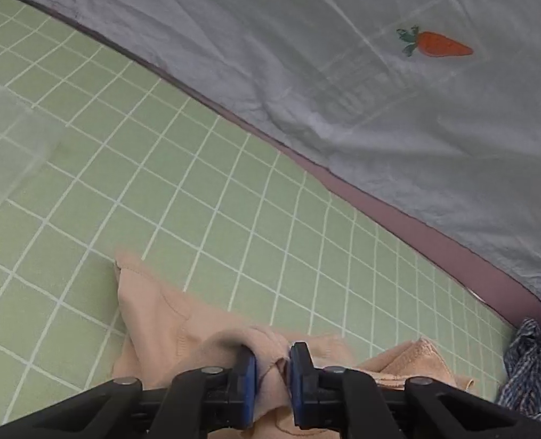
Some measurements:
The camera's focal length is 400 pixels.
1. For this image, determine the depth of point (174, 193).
328 millimeters
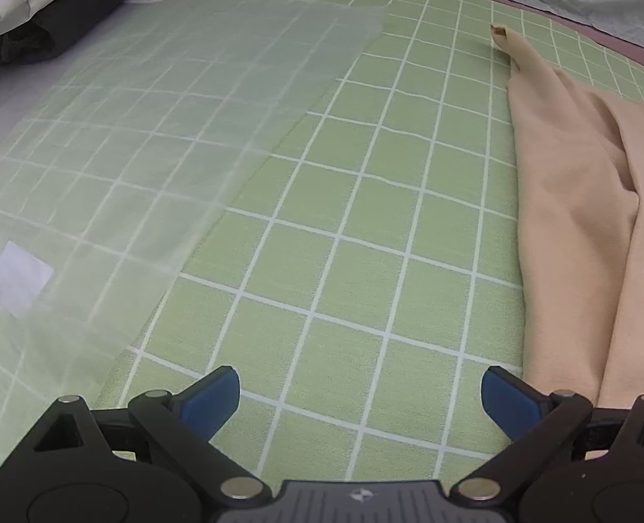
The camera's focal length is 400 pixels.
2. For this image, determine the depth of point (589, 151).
228 millimeters
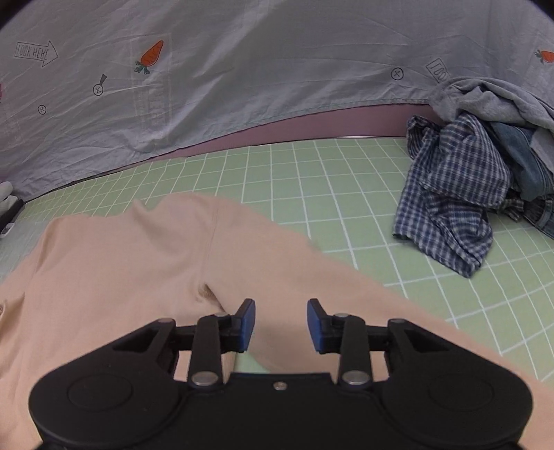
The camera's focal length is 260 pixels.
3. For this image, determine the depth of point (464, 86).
251 millimeters
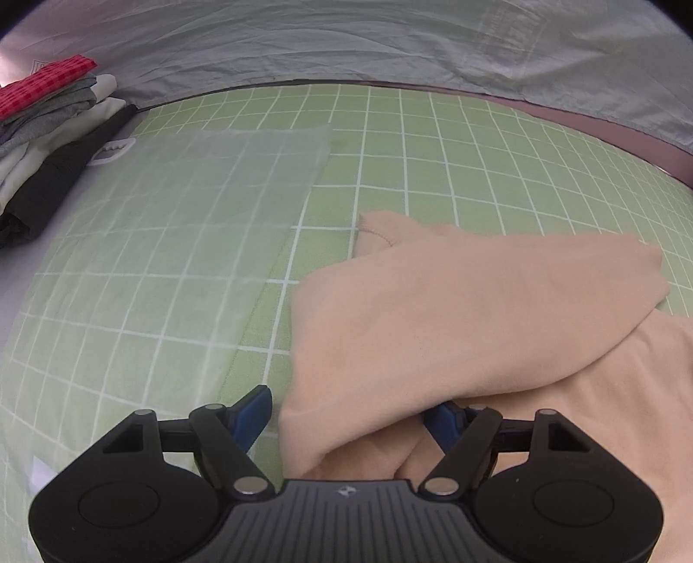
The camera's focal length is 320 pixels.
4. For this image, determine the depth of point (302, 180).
245 millimeters
